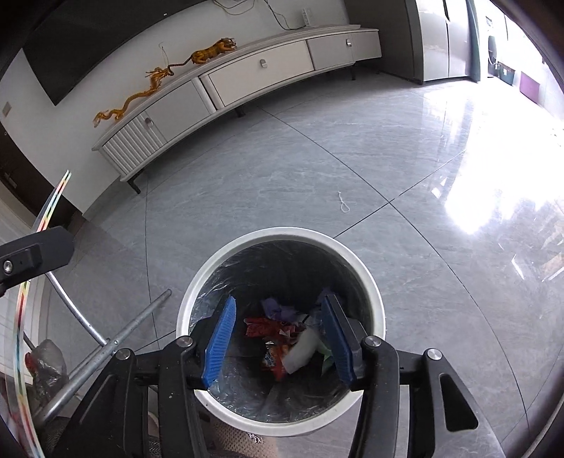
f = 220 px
[request] Tell which is farther away: the point at (170, 243) or the point at (234, 416).
[reply] The point at (170, 243) is farther.
[request] What's the 3D distance the point at (133, 190) to the point at (424, 138)?
[reply] I'd say 153.4 centimetres.
[request] What is the distance between the camera and the point at (424, 138)?
[reply] Approximately 64.3 centimetres.
